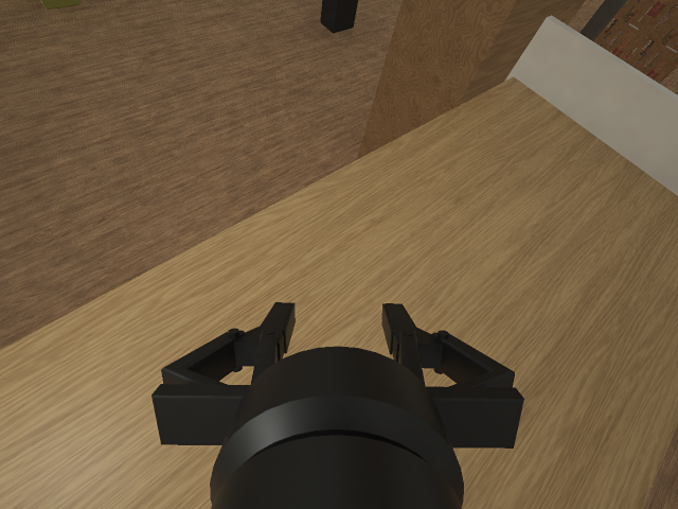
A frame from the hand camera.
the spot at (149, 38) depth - 1572 mm
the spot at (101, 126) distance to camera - 1268 mm
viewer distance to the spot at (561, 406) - 354 mm
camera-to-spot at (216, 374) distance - 124 mm
